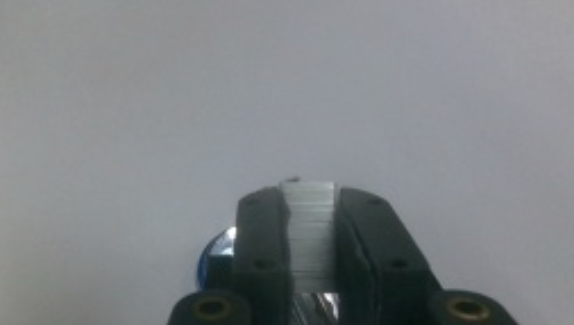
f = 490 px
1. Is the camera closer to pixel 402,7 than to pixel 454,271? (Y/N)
N.
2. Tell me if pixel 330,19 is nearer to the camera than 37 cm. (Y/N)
Y.
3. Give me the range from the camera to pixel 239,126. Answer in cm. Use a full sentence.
From the lens, pixel 239,126 is about 19.8 cm away.
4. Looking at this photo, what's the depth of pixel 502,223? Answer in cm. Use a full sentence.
Pixel 502,223 appears at a camera distance of 17.8 cm.
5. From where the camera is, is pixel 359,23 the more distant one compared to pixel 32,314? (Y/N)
Y.
